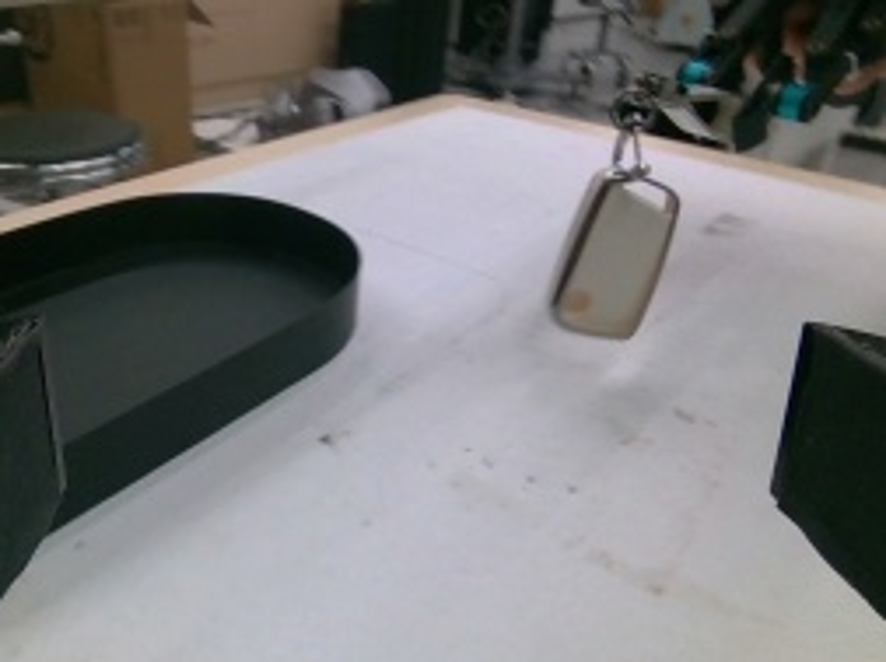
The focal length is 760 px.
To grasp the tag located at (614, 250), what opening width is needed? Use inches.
The tag located at (614, 250): about 1.5 inches.
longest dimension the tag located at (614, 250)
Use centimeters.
Best guess, 7.1 centimeters.
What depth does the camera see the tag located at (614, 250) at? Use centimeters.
Looks like 31.8 centimeters.
